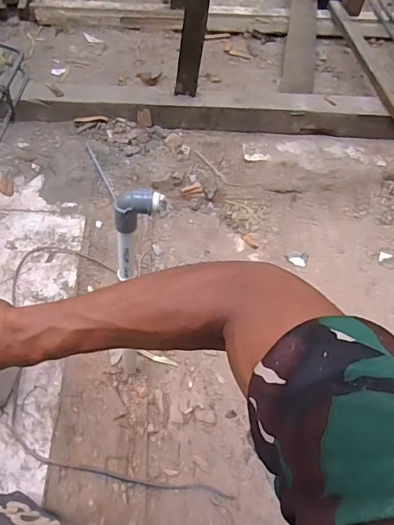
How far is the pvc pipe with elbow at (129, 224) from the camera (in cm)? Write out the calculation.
Endpoints: (158, 191), (118, 280)
Physical size ≈ 12.5 cm
Size in pixels = sqrt((158 - 118)^2 + (280 - 191)^2) = 98 px
Focal length ≈ 440 px
Depth = focal length * physical size / size in pixels = 440 * 12.5 / 98 = 56.1 cm
